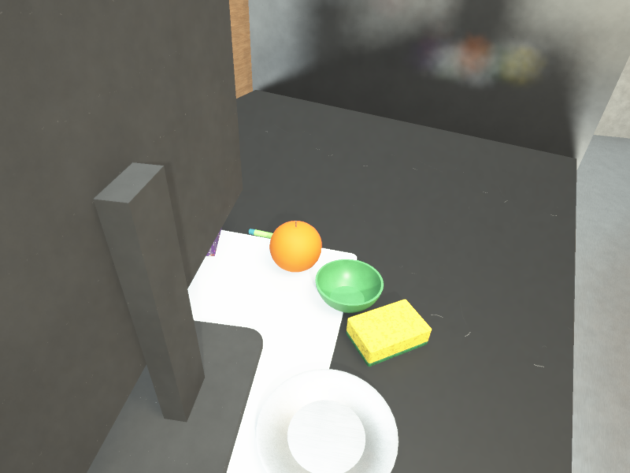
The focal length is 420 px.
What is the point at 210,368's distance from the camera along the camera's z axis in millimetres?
491

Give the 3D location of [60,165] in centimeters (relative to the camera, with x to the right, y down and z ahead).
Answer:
(-15.1, -4.2, 24.7)

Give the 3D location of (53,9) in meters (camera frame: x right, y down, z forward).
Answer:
(-0.143, -0.124, 0.228)

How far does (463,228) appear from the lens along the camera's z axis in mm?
767

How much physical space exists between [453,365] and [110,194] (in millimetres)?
437

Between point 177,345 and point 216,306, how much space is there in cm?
19.6

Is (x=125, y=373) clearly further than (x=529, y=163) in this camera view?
No

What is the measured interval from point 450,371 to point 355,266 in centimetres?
19.4

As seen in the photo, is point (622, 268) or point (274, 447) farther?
point (622, 268)

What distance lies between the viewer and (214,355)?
0.51 meters

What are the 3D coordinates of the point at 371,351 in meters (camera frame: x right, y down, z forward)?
(0.067, 0.137, 0.499)

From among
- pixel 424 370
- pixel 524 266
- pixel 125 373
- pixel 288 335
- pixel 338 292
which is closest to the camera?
pixel 125 373

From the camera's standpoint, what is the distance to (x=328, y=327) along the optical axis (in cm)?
56.2

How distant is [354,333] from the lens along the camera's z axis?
52.8 centimetres

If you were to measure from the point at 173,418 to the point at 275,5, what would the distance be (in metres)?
1.13

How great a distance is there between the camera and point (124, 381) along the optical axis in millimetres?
352

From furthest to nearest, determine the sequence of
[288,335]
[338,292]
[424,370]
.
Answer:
[338,292] > [288,335] > [424,370]

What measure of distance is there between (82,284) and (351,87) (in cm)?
106.9

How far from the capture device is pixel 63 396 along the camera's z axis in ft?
0.90

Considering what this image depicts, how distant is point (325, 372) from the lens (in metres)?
0.49

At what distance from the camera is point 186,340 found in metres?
0.41

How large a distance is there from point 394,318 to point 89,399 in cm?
35.9

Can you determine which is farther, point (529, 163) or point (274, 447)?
point (529, 163)
